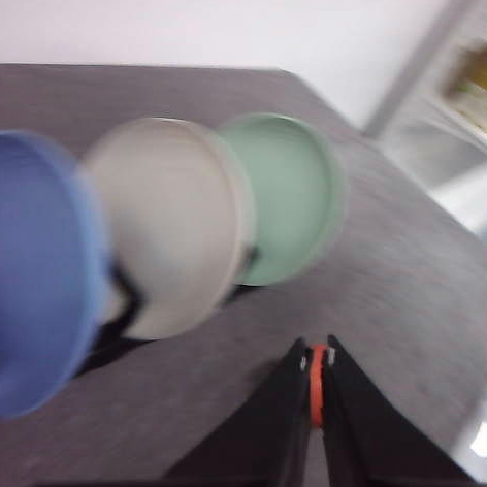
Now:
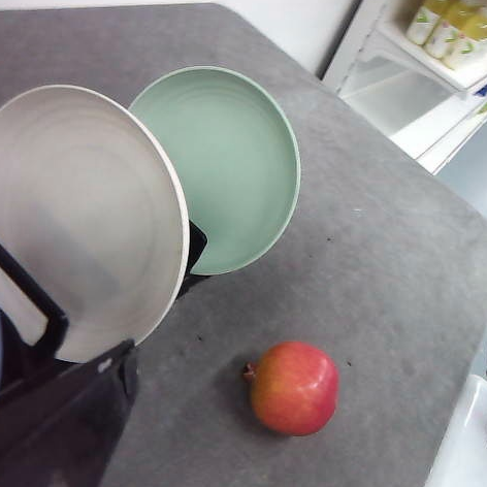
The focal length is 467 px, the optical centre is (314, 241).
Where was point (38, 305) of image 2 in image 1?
[126, 287]
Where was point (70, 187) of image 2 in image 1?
[156, 199]
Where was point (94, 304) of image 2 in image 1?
[162, 293]
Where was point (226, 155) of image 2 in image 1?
[278, 187]
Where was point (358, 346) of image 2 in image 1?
[378, 366]
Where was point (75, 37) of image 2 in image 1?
[163, 89]
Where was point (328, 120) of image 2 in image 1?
[369, 171]
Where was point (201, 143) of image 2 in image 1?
[258, 177]
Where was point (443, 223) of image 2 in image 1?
[470, 271]
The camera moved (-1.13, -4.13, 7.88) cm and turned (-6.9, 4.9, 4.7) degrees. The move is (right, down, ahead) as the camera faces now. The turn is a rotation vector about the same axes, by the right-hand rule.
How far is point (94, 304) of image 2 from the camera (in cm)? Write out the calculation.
Same point in image 1: (162, 293)
Lens distortion: small
With the camera's turn undone = (162, 293) rotated by (6.9, -4.9, -4.7) degrees = (120, 252)
Parallax in y = 252 - 304 = -52 px
Pixels from centre = 252 - 241 = 11 px
Depth = (focal length * move down - pixels from centre * move ahead) / parallax = (467 * (-4.13) - 11 * 7.88) / (-52) = (-1928.71 - 86.68) / (-52) = -2015.39 / (-52) = 38.8 cm
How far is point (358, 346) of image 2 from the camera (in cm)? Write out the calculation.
Same point in image 1: (378, 366)
Lens distortion: small
With the camera's turn undone = (378, 366) rotated by (6.9, -4.9, -4.7) degrees = (344, 303)
Parallax in y = 303 - 346 = -43 px
Pixels from centre = 303 - 241 = 62 px
Depth = (focal length * move down - pixels from centre * move ahead) / parallax = (467 * (-4.13) - 62 * 7.88) / (-43) = (-1928.71 - 488.56) / (-43) = -2417.27 / (-43) = 56.2 cm
